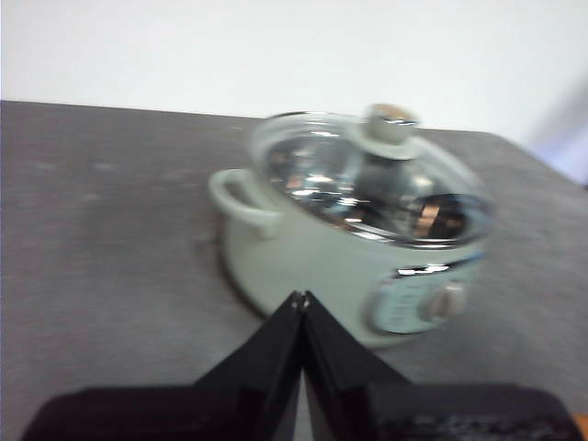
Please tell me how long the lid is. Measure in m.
0.230 m
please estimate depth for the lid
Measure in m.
0.388 m
